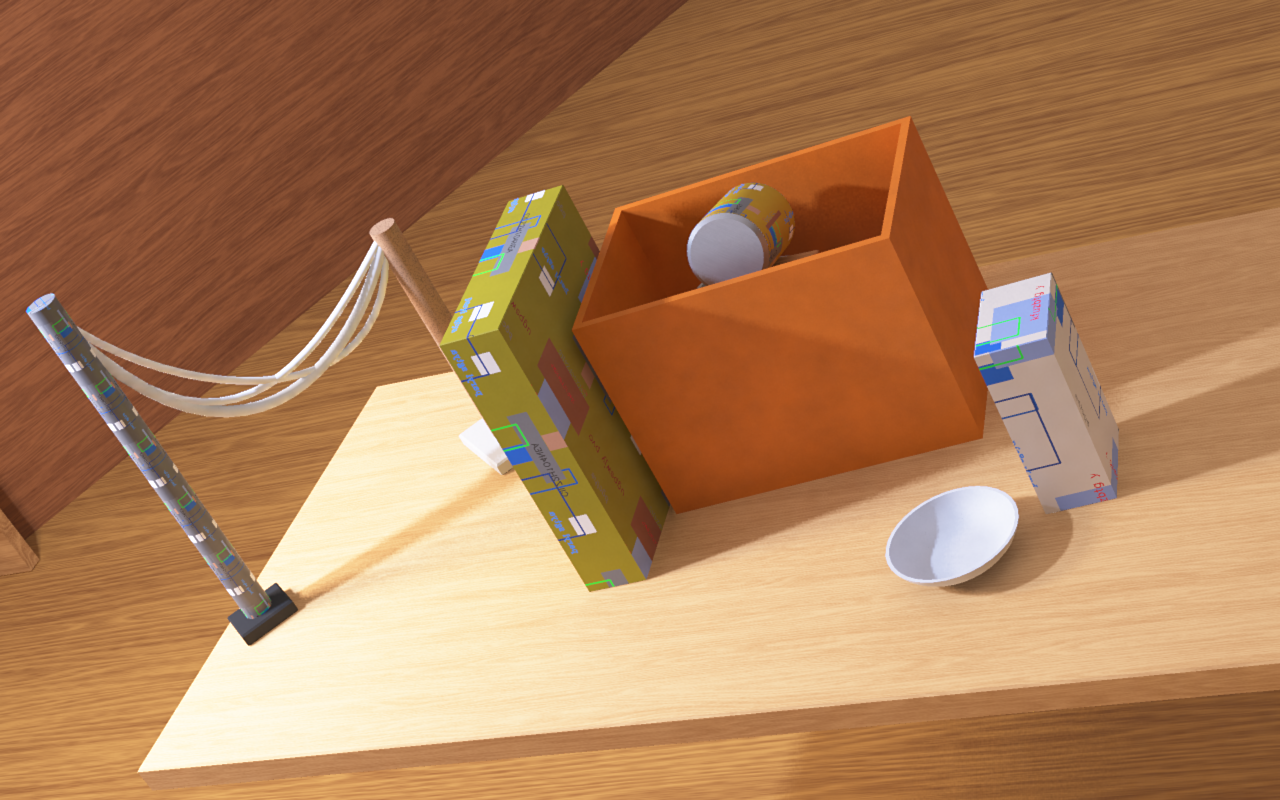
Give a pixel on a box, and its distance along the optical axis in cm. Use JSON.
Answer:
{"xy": [1047, 393], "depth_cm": 174.6}

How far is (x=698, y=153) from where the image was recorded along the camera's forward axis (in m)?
4.237

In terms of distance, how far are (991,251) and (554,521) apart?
1.668 metres

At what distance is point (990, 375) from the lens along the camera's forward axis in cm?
174.6

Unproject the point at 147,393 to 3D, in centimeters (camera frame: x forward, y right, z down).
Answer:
(210.9, -46.7, -0.6)

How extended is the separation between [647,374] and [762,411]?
107 millimetres

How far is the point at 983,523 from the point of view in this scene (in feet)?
6.035

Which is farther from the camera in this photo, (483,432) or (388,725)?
(483,432)

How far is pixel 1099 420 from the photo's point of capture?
1.809 meters

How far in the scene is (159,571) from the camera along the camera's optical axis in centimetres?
387.1

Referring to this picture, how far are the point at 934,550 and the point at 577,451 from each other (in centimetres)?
32.2

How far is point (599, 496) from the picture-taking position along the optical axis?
1953 mm

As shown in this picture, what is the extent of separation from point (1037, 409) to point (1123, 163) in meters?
1.858

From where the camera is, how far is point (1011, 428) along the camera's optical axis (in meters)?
1.774

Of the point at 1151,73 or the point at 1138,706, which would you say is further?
the point at 1151,73

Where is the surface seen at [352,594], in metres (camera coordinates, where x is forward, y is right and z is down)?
(2.206, -0.285, 0.193)

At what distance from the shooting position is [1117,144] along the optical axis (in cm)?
357.4

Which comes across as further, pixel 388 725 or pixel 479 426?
pixel 479 426
